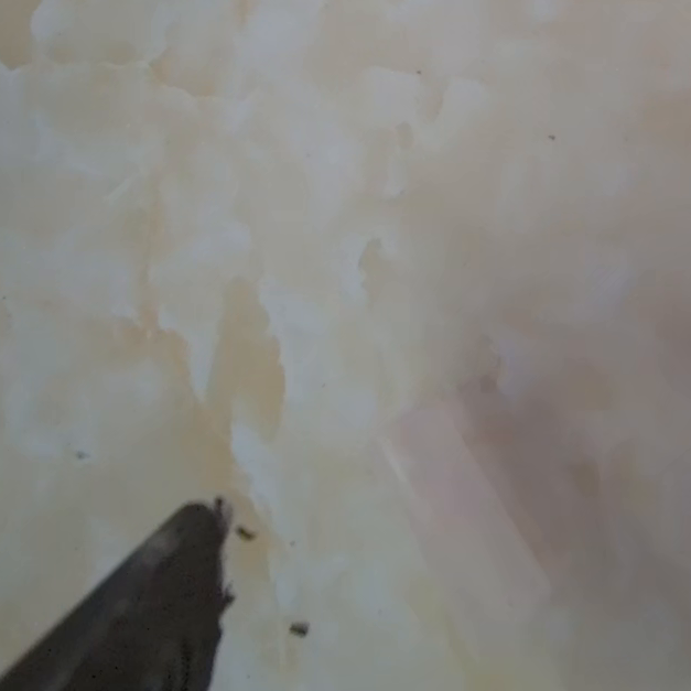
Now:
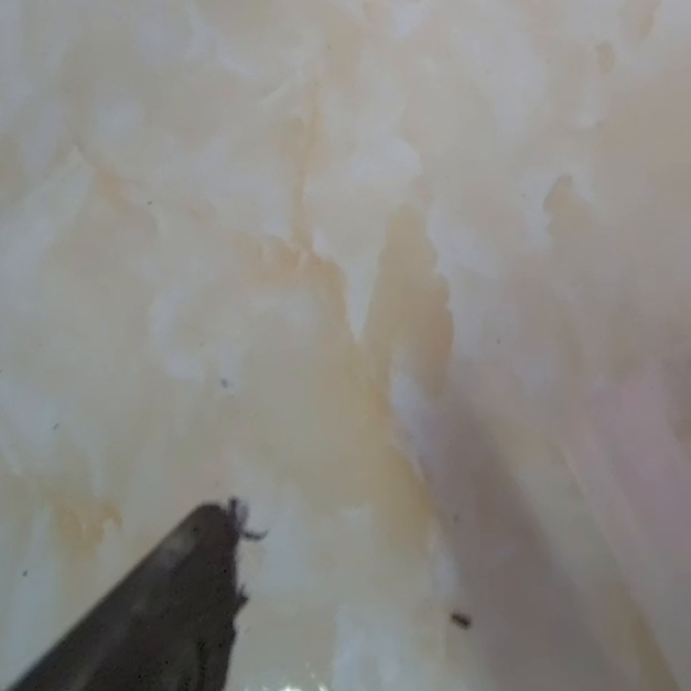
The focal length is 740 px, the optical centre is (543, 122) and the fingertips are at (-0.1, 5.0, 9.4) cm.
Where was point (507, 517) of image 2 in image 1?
[336, 536]
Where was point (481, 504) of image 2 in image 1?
[312, 528]
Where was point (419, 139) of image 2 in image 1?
[250, 218]
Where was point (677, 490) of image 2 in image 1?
[466, 488]
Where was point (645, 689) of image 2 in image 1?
[452, 661]
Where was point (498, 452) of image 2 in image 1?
[326, 481]
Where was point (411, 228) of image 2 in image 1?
[245, 297]
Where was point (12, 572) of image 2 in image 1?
out of view
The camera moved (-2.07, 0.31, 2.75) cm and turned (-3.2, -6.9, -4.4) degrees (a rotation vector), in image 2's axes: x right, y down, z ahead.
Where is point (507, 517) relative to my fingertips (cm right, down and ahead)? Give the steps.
Match in image 1: (336, 536)
Lens distortion: small
Without the rotation = (336, 536) rotated by (3.2, 6.9, 4.4) degrees = (406, 460)
Parallax in x = 406 - 507 = -101 px
Pixels from centre = 406 - 543 = -137 px
Depth = (focal length × move right - pixels from centre × move ahead) / parallax = (740 × (-2.07) - (-137) × 2.75) / (-101) = (-1531.8 - (-376.75)) / (-101) = -1155.05 / (-101) = 11.4 cm
Right of the camera ≈ -0.6 cm
Down from the camera ≈ 5.7 cm
From the fingertips = (right, down, depth) - fingertips = (-0.6, 5.7, 11.4) - (-0.1, 5.0, 9.4) = (-0.5, 0.7, 2.0) cm
Between the fingers? maybe
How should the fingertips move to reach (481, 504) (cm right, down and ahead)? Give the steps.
Match in image 1: (312, 528)
Lens distortion: small
Without the rotation = (312, 528) rotated by (3.2, 6.9, 4.4) degrees = (385, 450)
Parallax in x = 385 - 481 = -96 px
Pixels from centre = 385 - 543 = -158 px
Depth = (focal length × move right - pixels from centre × move ahead) / parallax = (740 × (-2.07) - (-158) × 2.75) / (-96) = (-1531.8 - (-434.5)) / (-96) = -1097.3 / (-96) = 11.4 cm
Right of the camera ≈ -1.0 cm
Down from the camera ≈ 5.6 cm
From the fingertips = (right, down, depth) - fingertips = (-1.0, 5.6, 11.4) - (-0.1, 5.0, 9.4) = (-0.9, 0.6, 2.0) cm
Between the fingers? no
